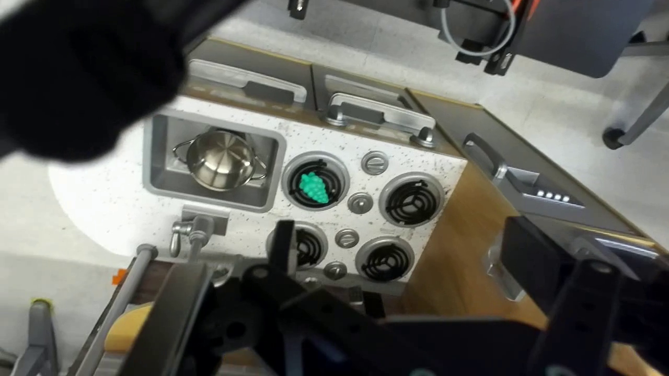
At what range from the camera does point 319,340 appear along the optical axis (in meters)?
0.084

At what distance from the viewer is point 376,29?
1141 mm

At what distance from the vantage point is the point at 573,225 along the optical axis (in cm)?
61.2

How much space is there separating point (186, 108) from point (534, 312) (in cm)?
62.3

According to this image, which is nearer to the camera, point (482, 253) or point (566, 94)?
point (482, 253)

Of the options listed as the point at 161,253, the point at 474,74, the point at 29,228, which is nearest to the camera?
the point at 161,253

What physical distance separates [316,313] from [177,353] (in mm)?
30

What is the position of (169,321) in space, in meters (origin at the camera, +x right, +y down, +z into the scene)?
(-0.038, 0.031, 0.089)

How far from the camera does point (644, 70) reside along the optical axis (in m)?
1.264

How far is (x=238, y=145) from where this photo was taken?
0.713 meters

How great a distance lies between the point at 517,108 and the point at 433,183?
29.07 inches

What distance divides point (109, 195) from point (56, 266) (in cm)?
107.7

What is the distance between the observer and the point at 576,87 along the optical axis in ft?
4.199

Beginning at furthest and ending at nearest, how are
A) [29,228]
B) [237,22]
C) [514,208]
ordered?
[29,228], [237,22], [514,208]

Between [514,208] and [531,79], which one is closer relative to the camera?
[514,208]

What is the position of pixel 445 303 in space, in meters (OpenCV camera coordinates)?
(0.211, 0.220, 0.730)

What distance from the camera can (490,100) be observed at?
1.283 meters

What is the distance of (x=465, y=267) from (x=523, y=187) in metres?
0.188

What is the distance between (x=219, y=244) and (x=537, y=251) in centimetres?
75.8

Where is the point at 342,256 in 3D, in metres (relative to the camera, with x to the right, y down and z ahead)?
(0.018, 0.151, 0.843)

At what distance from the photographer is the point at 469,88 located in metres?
1.256

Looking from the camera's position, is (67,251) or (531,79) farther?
(67,251)

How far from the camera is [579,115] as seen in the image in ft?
4.371
